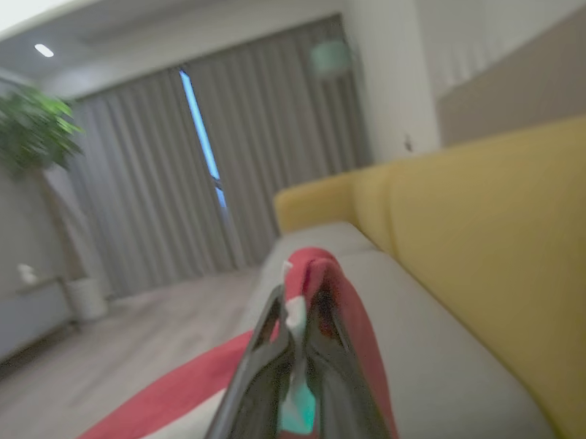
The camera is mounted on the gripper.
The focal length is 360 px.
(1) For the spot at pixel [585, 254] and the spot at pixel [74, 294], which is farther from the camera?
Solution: spot at pixel [74, 294]
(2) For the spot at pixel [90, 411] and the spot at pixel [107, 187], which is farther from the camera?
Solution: spot at pixel [107, 187]
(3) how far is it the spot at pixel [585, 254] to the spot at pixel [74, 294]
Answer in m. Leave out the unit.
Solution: 3.22
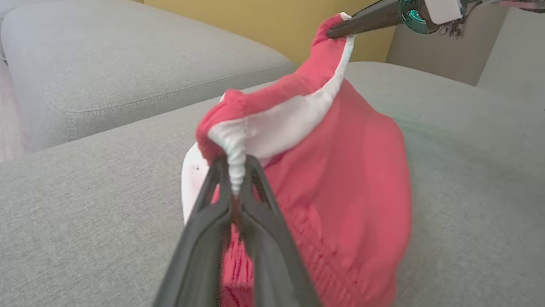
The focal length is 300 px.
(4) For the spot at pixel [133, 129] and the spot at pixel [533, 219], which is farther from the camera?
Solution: spot at pixel [133, 129]
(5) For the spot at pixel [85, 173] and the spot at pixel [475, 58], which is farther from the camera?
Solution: spot at pixel [475, 58]
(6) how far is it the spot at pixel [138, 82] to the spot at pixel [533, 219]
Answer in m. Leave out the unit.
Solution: 0.54
